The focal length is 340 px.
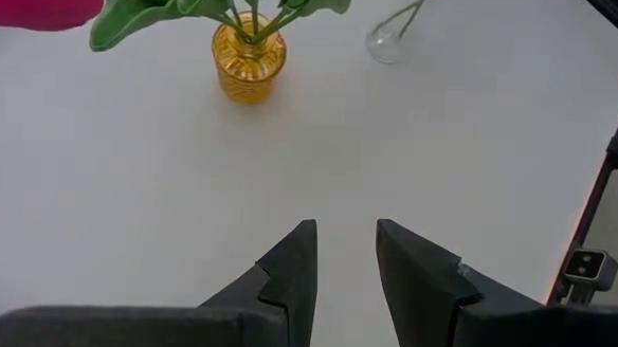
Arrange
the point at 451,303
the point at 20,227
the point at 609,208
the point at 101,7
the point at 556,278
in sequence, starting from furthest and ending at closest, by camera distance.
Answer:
the point at 609,208 → the point at 556,278 → the point at 20,227 → the point at 101,7 → the point at 451,303

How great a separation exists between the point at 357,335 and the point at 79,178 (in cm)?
34.1

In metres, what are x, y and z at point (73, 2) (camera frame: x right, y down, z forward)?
(-0.066, -0.048, 0.098)

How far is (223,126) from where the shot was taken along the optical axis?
1.302ft

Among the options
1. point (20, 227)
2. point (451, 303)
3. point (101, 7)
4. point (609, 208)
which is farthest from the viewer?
point (609, 208)

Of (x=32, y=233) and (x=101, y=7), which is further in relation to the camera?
(x=32, y=233)

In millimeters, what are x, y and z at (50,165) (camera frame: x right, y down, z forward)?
(-259, -8, 345)

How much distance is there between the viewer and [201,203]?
1.223 feet

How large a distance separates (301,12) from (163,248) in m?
0.266

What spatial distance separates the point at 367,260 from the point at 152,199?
9.84 inches

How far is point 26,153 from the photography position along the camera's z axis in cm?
34.3

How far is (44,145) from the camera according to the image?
34.8cm

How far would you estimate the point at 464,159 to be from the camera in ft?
1.527

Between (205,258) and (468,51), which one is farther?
(468,51)

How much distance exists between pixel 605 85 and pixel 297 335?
72.3 cm

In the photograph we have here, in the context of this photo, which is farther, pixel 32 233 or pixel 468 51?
pixel 468 51

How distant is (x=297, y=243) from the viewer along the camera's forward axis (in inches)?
3.42

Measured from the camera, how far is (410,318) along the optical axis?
8.1 cm

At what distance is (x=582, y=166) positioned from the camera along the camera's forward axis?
0.517 meters

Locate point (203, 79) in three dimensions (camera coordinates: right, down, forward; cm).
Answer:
(-12.2, -10.9, 40.2)

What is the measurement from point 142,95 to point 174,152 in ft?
0.240

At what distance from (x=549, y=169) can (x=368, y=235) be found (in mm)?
310

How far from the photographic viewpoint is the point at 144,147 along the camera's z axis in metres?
0.371
